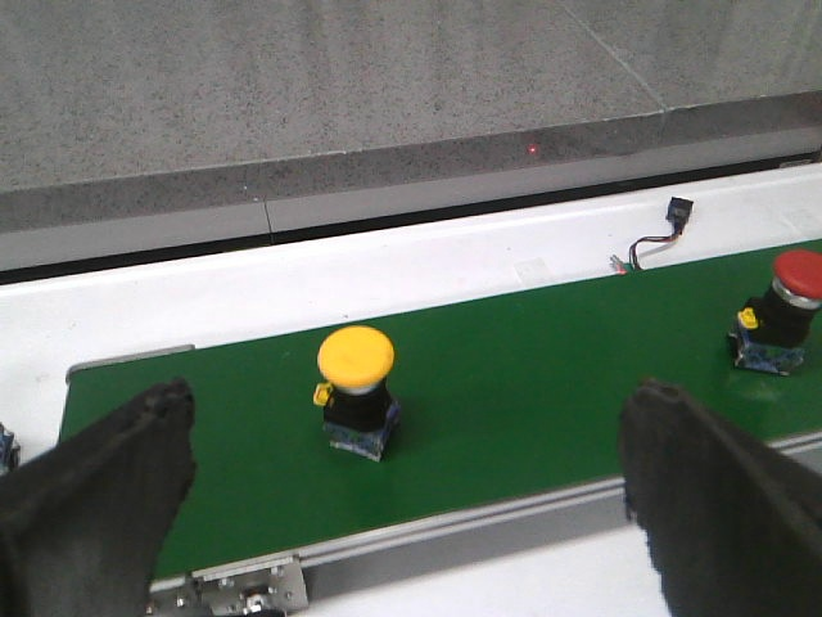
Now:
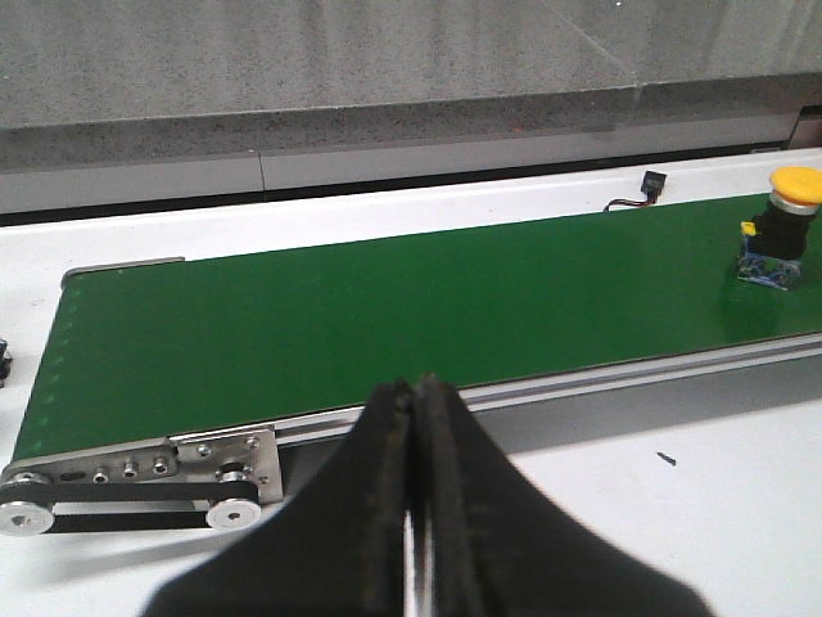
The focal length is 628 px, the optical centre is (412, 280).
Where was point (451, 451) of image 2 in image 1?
on the gripper
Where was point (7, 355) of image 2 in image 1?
[14, 445]
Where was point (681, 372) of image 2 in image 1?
hidden
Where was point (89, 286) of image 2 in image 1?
[94, 384]
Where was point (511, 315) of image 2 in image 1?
[543, 407]
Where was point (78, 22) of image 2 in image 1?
[66, 48]
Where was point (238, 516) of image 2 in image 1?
out of view
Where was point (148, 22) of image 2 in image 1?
[139, 45]
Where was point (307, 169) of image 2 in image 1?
[315, 210]
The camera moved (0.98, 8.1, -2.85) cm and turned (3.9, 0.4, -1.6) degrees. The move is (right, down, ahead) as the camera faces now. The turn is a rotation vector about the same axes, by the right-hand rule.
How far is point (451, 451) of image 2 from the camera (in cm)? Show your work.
Match in image 1: it moves with the camera, so can't triangulate
Estimated depth ≈ 8.2 cm
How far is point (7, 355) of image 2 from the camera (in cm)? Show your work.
Match in image 1: (14, 445)
Lens distortion: small
Without the rotation = (14, 445) rotated by (-3.9, -0.4, 1.6) degrees = (-5, 481)
Shift in y = 481 − 355 = 126 px
Pixels from centre = 481 − 280 = 201 px
Depth = (focal length × move down − pixels from centre × move ahead) ÷ shift = (628 × 8.1 − 201 × (-2.85)) ÷ 126 = (5086.8 − (-572.85)) ÷ 126 = 5659.65 ÷ 126 = 44.9 cm
